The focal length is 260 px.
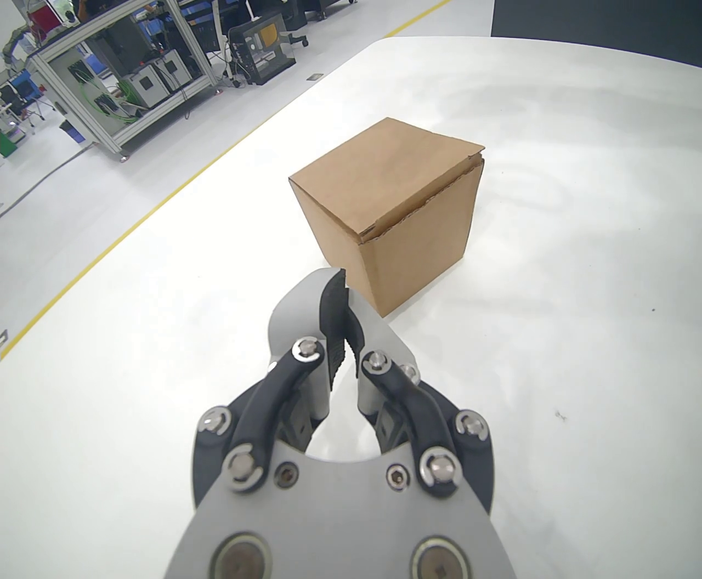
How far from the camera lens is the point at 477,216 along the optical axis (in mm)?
216

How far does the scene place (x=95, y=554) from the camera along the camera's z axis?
14.7 centimetres

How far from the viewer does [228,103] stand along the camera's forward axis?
2.29 metres

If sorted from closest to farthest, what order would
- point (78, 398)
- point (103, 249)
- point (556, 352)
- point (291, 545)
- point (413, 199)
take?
point (291, 545) < point (413, 199) < point (556, 352) < point (78, 398) < point (103, 249)

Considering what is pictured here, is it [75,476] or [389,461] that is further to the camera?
[75,476]

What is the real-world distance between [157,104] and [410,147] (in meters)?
3.16

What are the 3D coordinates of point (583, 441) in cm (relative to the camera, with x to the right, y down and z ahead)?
(12.3, 7.6, 12.4)

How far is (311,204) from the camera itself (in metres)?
0.15

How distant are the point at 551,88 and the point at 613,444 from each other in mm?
373

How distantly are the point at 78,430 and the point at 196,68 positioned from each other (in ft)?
11.01

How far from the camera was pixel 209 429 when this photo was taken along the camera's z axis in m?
0.07

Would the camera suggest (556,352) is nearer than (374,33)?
Yes

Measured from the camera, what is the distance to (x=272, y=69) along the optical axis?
2.36 metres

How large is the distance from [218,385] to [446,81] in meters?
0.45

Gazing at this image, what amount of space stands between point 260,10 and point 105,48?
146.4cm

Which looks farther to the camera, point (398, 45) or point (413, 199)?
point (398, 45)

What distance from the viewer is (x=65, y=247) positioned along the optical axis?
5.615ft

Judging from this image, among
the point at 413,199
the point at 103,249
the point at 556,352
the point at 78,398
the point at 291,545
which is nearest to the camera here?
the point at 291,545

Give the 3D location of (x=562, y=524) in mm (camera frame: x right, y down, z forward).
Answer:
(103, 108, 109)

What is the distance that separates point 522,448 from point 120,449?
0.881ft

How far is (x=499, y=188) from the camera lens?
226 millimetres

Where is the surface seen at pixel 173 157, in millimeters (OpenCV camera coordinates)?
(-1318, -1062, 1974)

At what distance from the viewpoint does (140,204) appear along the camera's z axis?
5.652 ft
